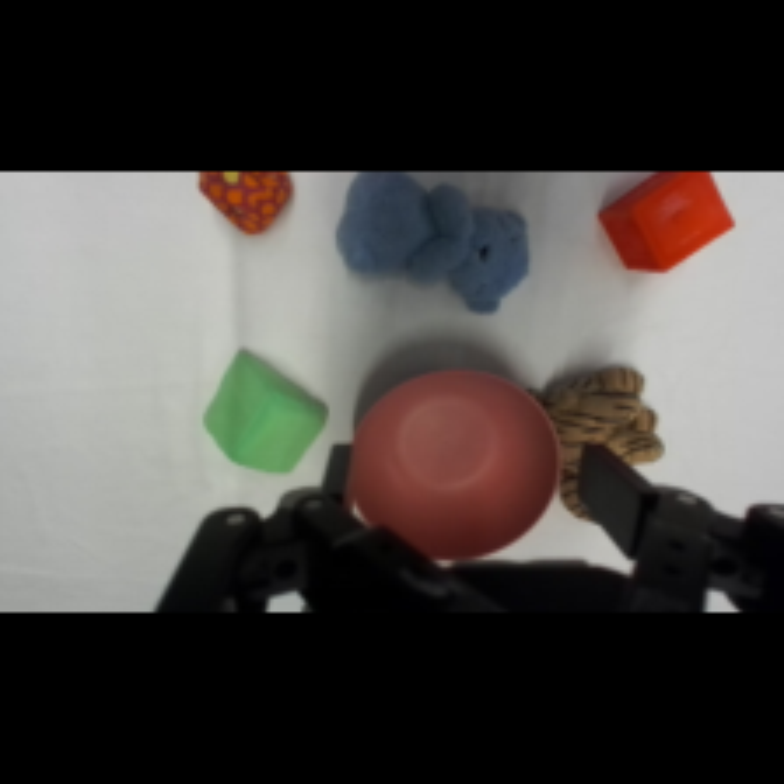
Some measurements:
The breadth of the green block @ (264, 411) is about 98 millimeters.
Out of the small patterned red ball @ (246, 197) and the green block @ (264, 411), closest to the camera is the small patterned red ball.
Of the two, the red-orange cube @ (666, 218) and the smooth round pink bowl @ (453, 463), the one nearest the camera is the red-orange cube.
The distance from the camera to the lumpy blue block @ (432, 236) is 305 millimeters.
